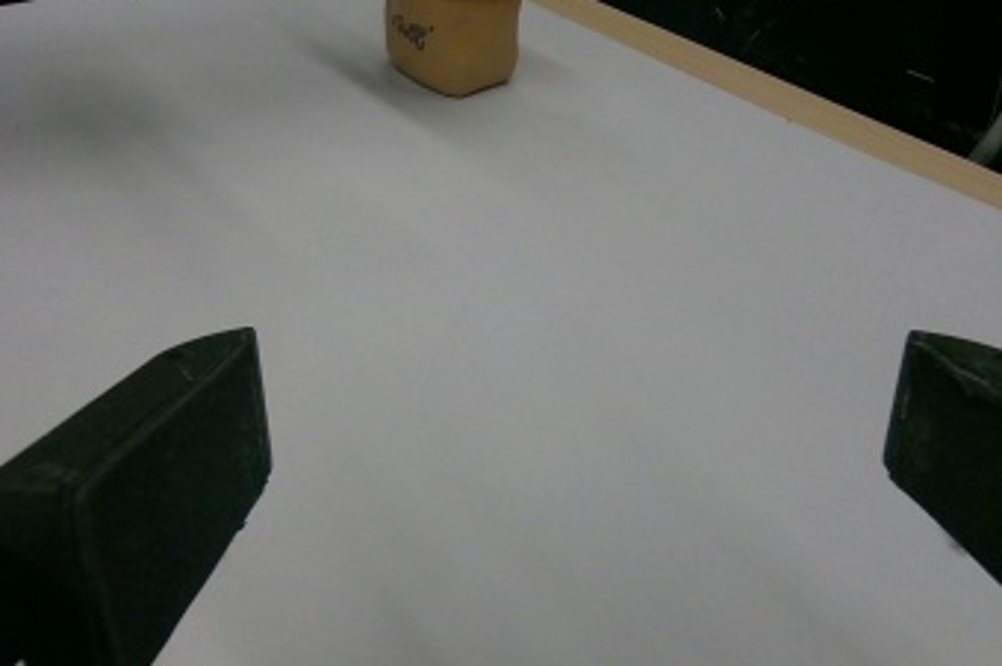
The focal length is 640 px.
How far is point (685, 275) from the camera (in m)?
0.28
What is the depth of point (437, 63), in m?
0.37
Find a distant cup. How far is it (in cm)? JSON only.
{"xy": [458, 27], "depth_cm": 35.3}
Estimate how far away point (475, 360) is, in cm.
23.4
